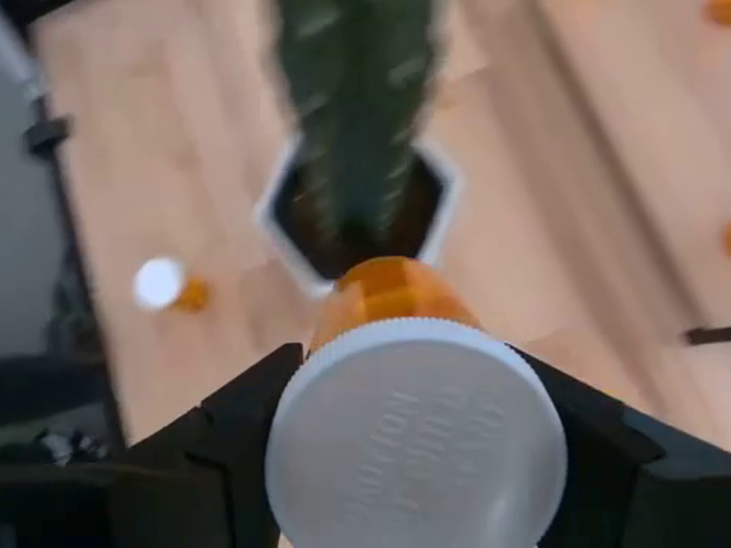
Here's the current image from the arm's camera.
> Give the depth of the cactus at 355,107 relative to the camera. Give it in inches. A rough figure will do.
about 7 inches
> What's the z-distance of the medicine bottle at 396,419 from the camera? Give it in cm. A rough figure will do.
about 7 centimetres
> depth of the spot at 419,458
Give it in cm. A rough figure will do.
about 7 centimetres
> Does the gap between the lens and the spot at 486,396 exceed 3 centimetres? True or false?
true
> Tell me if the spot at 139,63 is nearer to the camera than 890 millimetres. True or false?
true
